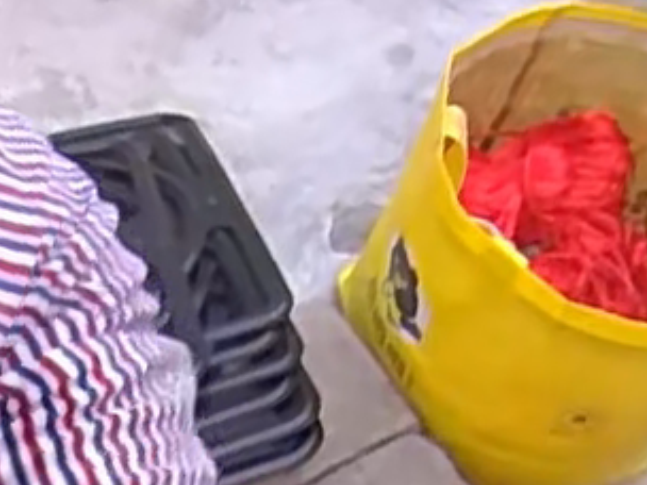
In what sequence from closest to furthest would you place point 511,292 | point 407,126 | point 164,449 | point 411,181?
point 164,449
point 511,292
point 411,181
point 407,126

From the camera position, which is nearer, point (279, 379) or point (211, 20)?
point (279, 379)

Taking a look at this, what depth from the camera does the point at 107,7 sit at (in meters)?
1.369

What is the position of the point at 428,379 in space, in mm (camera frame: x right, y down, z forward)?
(66, 86, 860)

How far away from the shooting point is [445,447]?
88.0 cm

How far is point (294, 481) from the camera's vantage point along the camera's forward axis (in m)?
0.835

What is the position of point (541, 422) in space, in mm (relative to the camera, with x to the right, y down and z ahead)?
(132, 109, 829)

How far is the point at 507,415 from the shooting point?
833 mm

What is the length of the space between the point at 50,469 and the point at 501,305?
502 millimetres

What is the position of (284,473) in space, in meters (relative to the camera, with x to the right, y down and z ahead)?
(-0.023, 0.138, 0.829)

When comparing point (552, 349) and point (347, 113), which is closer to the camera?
point (552, 349)

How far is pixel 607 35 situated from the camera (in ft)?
2.979

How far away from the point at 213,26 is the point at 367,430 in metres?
0.520

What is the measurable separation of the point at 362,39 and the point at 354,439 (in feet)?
1.536

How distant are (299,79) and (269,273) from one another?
1.092 ft

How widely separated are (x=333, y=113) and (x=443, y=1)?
18.6 centimetres

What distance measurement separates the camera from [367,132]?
1168 mm

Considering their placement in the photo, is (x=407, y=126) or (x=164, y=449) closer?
(x=164, y=449)

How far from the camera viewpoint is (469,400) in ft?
2.746

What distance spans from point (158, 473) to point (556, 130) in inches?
27.72

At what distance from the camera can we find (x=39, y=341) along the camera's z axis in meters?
0.289

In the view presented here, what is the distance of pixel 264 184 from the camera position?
3.620 feet

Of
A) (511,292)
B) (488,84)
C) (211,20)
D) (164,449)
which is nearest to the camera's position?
(164,449)
